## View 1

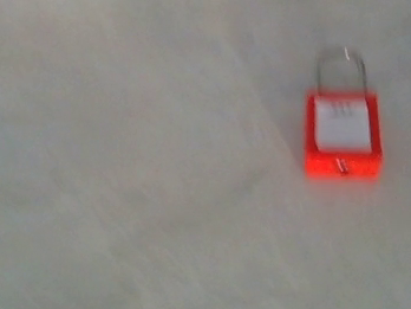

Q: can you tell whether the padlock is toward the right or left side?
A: right
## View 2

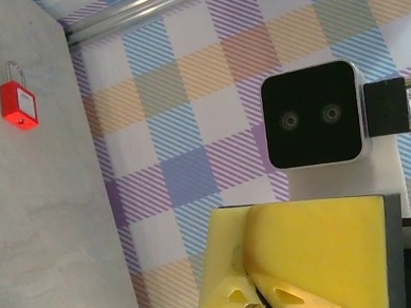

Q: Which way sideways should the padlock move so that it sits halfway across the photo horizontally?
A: right
